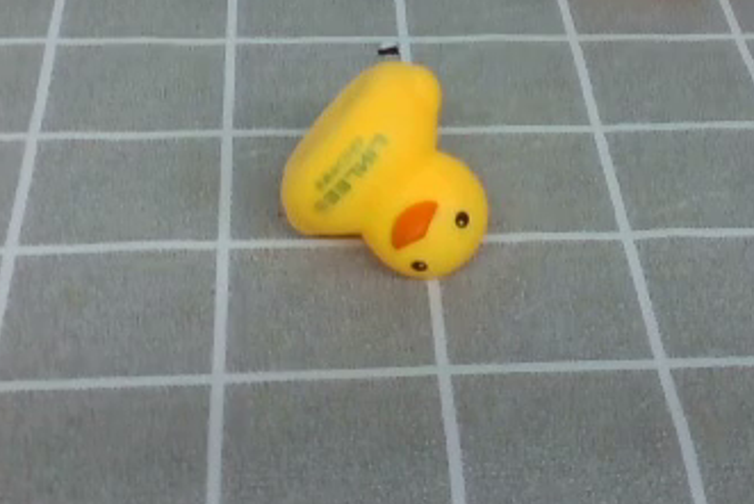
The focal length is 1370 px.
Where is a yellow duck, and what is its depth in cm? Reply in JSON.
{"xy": [370, 176], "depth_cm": 30.2}
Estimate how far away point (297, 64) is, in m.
0.382
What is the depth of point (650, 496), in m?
0.282
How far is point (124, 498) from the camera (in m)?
0.275
